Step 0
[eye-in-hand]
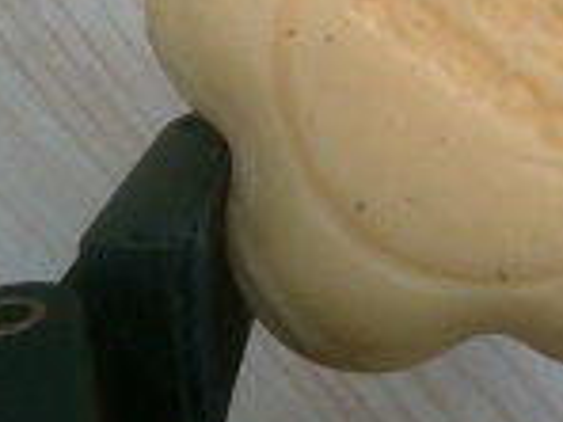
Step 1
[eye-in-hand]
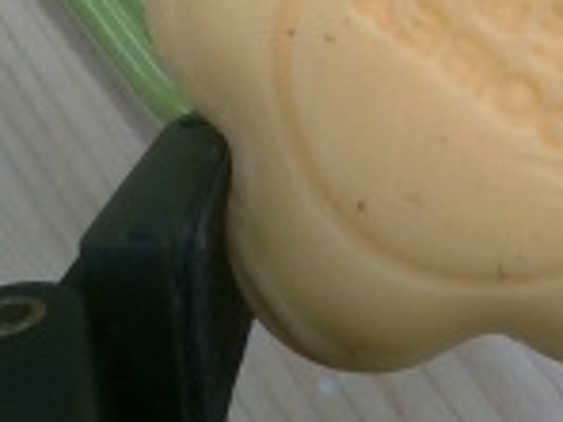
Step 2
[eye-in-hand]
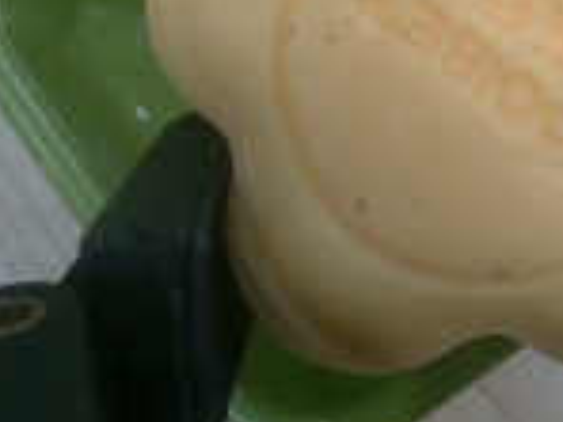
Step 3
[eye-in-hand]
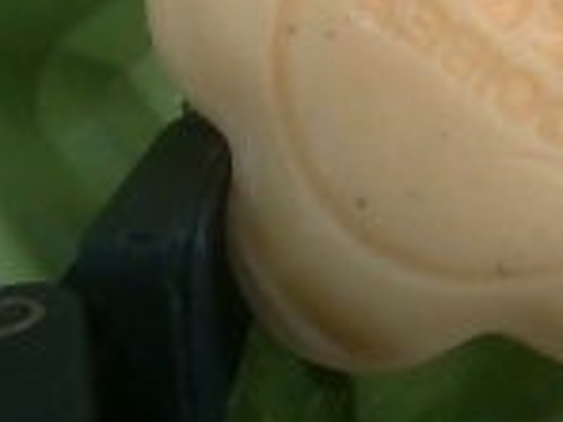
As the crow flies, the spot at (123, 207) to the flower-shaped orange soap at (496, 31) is 35mm.
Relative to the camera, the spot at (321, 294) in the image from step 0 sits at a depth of 75mm.
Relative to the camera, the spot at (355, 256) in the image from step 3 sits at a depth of 72mm.
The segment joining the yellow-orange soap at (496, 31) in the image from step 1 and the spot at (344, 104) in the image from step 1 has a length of 14mm.
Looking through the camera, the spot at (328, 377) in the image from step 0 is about 169mm away.
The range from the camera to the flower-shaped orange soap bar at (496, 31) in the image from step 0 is 65mm.
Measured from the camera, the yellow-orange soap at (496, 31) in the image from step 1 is 66mm away.
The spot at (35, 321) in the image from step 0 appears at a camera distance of 71mm.
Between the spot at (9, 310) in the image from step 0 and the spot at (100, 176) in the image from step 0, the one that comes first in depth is the spot at (9, 310) in the image from step 0.
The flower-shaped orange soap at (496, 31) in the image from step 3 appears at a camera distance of 63mm.
